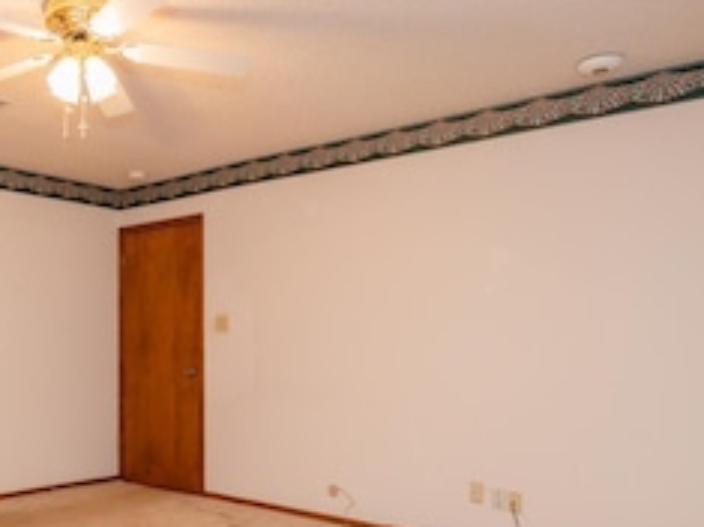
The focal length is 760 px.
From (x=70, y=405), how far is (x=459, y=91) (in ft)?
12.2

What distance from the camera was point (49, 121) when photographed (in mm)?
4311

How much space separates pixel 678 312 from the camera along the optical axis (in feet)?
13.9

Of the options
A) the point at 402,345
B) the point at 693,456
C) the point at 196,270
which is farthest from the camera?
the point at 196,270

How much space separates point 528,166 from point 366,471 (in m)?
2.07

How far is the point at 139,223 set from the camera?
20.5 ft

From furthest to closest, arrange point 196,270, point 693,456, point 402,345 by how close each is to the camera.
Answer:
point 196,270, point 402,345, point 693,456

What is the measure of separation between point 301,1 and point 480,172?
199 centimetres

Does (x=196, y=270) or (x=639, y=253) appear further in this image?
(x=196, y=270)

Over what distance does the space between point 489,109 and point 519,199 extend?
21.6 inches

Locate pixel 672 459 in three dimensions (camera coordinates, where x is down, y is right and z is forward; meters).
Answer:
(0.99, 1.47, 4.19)

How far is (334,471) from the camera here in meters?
5.14

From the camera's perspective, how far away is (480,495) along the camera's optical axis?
182 inches

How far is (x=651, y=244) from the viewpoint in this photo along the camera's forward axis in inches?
171

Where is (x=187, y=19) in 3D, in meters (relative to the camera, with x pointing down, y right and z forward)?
(-0.97, -0.69, 3.10)

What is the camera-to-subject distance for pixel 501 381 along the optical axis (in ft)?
15.2

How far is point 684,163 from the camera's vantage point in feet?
14.1

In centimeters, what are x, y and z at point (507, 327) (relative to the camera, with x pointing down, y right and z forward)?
(39, 80, 465)

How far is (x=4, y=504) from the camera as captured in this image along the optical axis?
5000 mm

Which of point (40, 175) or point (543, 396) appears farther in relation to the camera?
point (40, 175)

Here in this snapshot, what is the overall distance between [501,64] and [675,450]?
205cm

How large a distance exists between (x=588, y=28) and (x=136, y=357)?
4079mm

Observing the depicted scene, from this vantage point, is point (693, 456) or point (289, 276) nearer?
point (693, 456)
